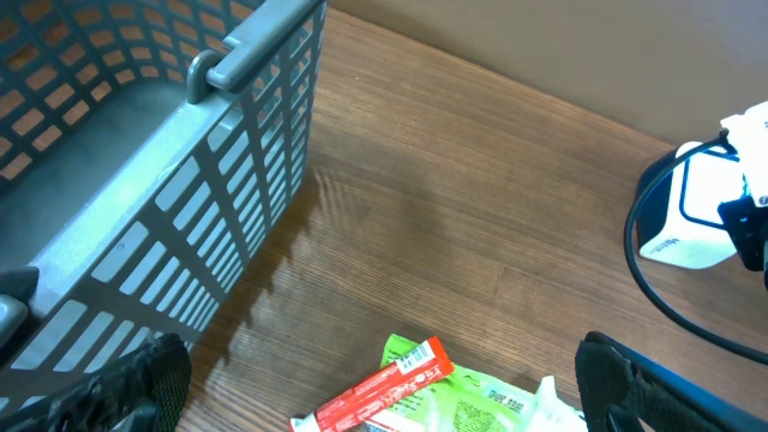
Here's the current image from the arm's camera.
offset from gripper axis to the red-white packet = Right: 3.3 cm, down: 19.3 cm
the red-white packet approach depth from fingertips = 17.5 cm
